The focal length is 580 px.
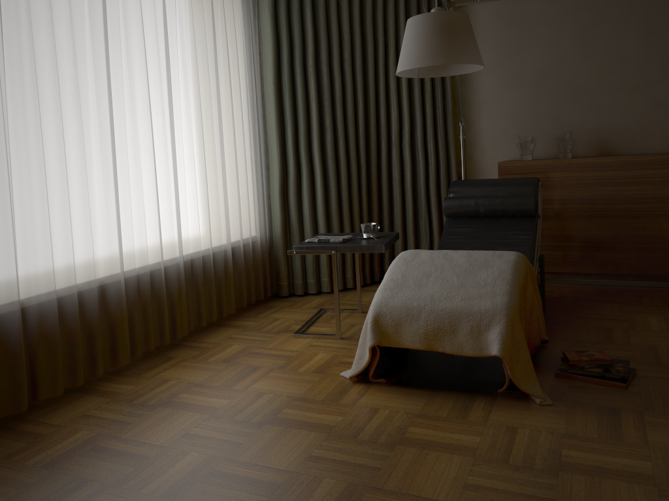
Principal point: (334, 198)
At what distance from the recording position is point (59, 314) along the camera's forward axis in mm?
2540

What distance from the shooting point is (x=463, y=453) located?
6.24 ft

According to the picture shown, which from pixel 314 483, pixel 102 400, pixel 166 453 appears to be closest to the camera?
pixel 314 483

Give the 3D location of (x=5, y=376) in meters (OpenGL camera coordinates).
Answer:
(-1.31, -0.71, -2.29)

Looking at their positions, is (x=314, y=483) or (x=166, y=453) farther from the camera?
(x=166, y=453)

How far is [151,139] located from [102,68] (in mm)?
442

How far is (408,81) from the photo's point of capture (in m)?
4.52

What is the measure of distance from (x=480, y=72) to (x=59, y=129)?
130 inches

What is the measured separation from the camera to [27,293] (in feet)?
7.90

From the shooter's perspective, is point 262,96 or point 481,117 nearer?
point 262,96

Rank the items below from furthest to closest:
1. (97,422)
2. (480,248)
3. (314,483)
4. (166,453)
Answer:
(480,248), (97,422), (166,453), (314,483)

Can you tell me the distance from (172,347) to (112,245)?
75cm

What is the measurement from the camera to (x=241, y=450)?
200 cm

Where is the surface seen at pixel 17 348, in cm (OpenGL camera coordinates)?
(-127, -60, -231)

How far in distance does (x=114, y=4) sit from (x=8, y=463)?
205 centimetres

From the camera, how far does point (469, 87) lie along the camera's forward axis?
4726 mm

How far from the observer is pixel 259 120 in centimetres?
405

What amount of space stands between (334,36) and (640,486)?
335 cm

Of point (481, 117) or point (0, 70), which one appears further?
point (481, 117)

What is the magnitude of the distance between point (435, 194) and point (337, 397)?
243cm

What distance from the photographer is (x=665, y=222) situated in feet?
12.6

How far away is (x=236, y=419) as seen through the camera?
7.37 feet

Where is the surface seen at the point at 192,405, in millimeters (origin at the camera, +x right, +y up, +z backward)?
(-592, -863, -2403)
